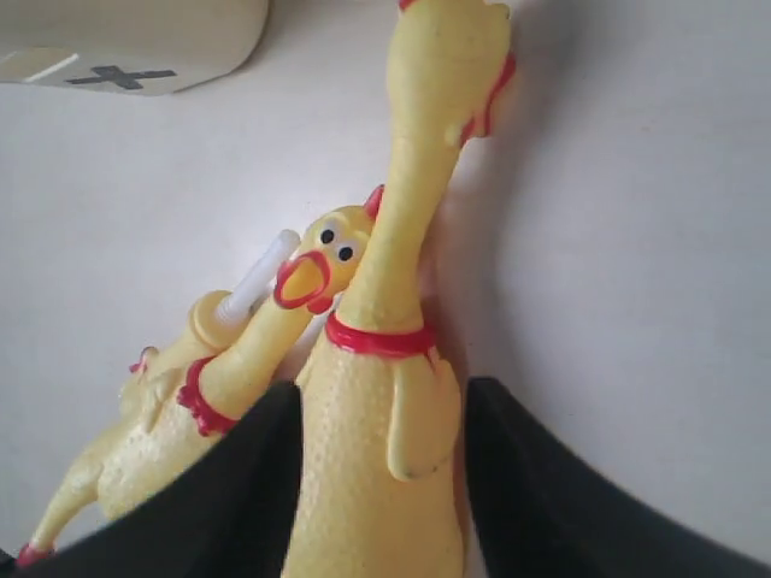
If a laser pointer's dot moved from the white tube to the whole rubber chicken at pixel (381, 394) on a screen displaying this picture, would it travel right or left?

right

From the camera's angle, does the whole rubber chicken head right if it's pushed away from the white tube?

yes

